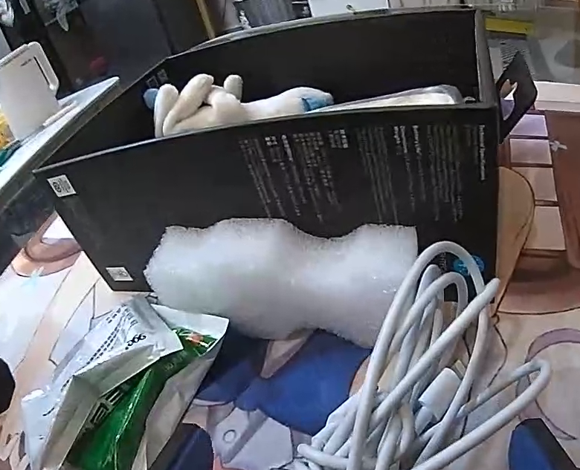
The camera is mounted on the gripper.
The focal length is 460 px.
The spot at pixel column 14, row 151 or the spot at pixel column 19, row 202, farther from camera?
The spot at pixel column 14, row 151
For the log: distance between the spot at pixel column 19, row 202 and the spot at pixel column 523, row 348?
0.442m
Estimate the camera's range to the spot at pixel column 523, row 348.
0.129m
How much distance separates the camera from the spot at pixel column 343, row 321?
0.137m
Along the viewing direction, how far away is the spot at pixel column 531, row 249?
0.160m
